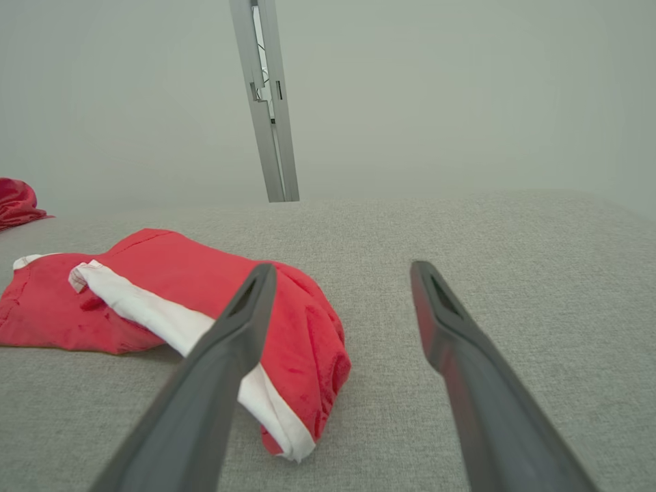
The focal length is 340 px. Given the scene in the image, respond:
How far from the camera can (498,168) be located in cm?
73.3

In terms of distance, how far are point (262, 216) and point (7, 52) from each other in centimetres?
72.3

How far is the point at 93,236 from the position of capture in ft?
1.393

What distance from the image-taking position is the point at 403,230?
37.7 centimetres

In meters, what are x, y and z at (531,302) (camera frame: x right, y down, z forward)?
(0.164, 0.045, 0.267)

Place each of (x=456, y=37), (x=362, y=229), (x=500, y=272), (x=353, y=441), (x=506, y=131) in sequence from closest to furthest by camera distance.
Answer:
1. (x=353, y=441)
2. (x=500, y=272)
3. (x=362, y=229)
4. (x=456, y=37)
5. (x=506, y=131)

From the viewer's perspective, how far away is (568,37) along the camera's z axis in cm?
60.0

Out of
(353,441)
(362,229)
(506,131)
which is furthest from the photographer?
(506,131)

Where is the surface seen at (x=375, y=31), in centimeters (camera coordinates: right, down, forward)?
(8.9, -39.8, 61.7)

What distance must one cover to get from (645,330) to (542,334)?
78mm

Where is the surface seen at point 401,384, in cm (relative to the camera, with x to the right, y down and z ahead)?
(4.7, 8.9, 21.5)

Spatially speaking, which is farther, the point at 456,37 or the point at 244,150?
the point at 244,150

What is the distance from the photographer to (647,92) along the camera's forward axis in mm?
637

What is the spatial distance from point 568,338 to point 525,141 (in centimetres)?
59.9

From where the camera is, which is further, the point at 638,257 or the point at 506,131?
the point at 506,131

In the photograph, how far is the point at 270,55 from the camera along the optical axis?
651 mm

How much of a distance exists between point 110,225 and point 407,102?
573 mm

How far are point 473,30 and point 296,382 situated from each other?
0.698 metres

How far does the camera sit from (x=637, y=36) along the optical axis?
58.9cm

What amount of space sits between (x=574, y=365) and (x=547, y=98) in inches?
25.14

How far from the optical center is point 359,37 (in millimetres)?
624

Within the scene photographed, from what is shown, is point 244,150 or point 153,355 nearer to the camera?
point 153,355

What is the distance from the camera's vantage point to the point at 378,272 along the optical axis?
1.014ft
